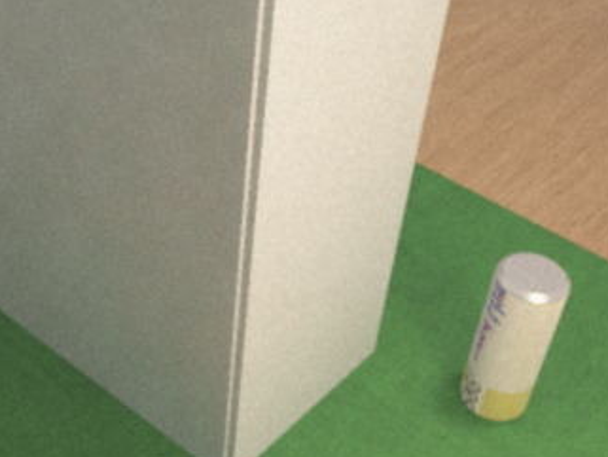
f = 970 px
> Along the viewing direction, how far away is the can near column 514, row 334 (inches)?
approximately 27.4 inches
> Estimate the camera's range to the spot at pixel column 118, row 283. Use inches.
approximately 25.9 inches
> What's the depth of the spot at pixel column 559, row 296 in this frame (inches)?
approximately 26.8 inches
